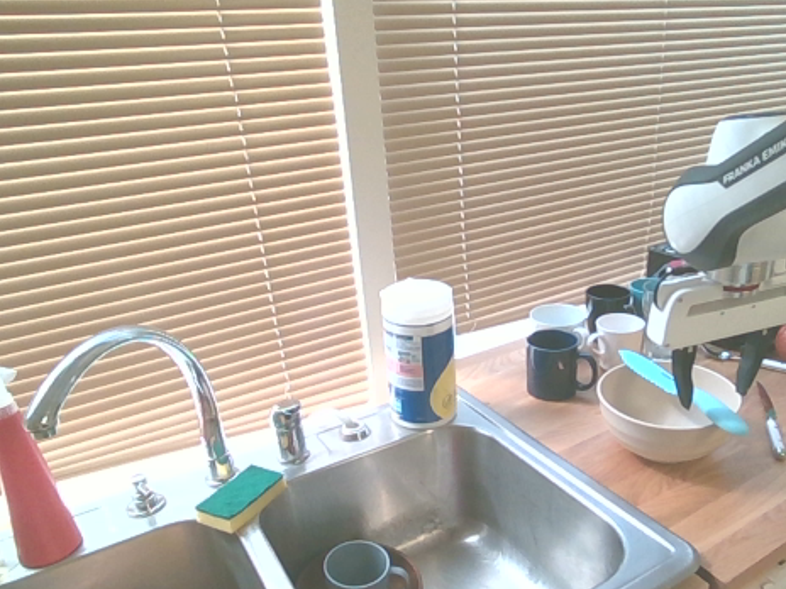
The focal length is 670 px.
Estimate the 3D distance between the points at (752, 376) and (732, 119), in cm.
32.8
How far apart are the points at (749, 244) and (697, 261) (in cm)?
4.7
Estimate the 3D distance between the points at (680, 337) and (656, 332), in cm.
2.9
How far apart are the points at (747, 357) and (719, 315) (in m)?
0.099
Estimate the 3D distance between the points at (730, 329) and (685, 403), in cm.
10.8
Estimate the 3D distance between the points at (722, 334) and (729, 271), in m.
0.089
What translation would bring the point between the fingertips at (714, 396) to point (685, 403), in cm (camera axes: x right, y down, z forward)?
-4.5, 0.6, -2.2
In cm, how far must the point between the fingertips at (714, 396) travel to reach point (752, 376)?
5.3
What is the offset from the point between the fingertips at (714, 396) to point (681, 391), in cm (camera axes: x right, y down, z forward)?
-5.0, -0.9, -2.5
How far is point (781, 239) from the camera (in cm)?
62.0
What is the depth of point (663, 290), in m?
0.760
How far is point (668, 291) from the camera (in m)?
0.757
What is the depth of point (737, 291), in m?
0.760
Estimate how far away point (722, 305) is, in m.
0.780
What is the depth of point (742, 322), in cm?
79.6
